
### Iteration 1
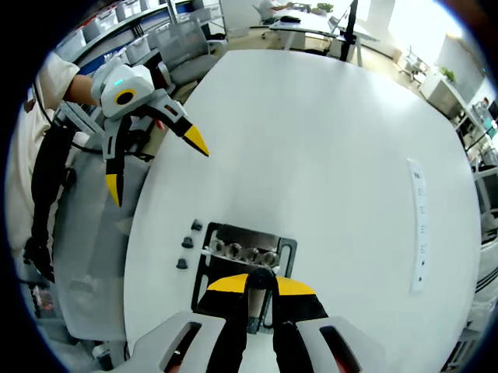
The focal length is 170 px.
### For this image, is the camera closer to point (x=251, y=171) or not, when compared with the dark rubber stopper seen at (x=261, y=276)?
no

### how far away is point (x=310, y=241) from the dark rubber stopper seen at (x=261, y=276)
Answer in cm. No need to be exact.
Approximately 14 cm.

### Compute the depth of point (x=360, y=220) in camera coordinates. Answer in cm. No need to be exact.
Roughly 24 cm.


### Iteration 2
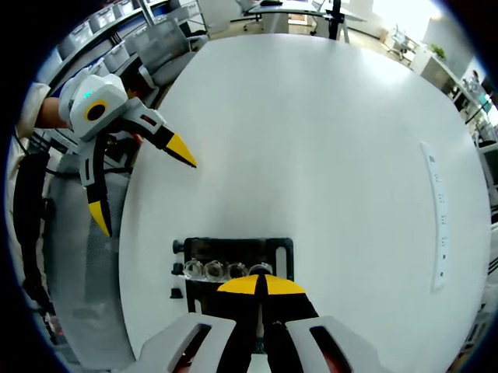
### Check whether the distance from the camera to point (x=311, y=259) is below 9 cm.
no

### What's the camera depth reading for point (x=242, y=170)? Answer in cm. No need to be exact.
It's 22 cm away.

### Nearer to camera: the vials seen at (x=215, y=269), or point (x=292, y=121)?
It looks like the vials seen at (x=215, y=269) is nearer.

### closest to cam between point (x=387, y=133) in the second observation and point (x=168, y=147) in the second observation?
Point (x=168, y=147) in the second observation, I think.


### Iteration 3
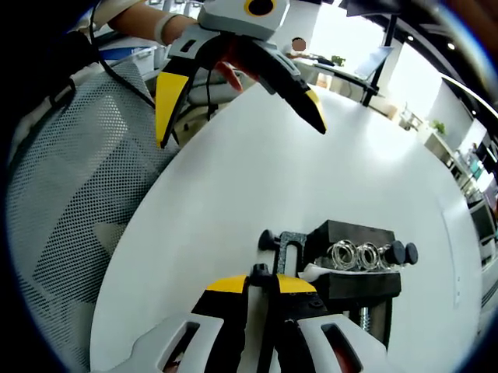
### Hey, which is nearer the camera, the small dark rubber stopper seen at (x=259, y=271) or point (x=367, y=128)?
The small dark rubber stopper seen at (x=259, y=271) is in front.


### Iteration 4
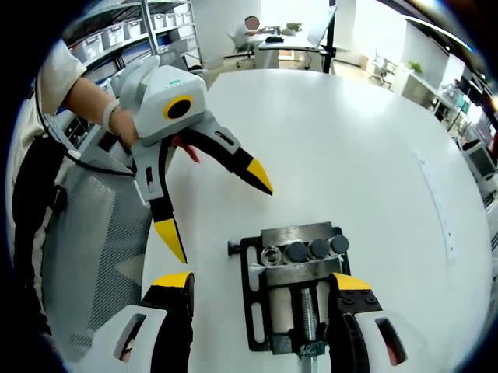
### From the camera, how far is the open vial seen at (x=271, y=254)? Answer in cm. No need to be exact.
16 cm.

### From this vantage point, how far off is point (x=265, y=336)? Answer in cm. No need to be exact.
Point (x=265, y=336) sits about 15 cm away.

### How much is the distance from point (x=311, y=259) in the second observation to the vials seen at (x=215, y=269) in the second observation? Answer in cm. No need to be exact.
My estimate is 11 cm.

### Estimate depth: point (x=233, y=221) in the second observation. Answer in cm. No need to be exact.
Roughly 20 cm.

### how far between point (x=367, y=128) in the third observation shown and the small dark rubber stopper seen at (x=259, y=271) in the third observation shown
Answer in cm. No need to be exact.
The distance is about 45 cm.

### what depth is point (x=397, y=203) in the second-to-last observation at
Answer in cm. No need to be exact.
About 20 cm from the camera.

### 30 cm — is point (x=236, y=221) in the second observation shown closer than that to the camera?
yes

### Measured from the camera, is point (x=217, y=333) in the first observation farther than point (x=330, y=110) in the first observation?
no

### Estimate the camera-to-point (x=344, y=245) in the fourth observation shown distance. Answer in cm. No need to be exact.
Its depth is about 14 cm.

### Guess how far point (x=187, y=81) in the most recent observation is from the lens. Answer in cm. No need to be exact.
Around 10 cm.

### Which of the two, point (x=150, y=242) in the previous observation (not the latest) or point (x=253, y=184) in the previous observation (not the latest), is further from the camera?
Probably point (x=253, y=184) in the previous observation (not the latest).

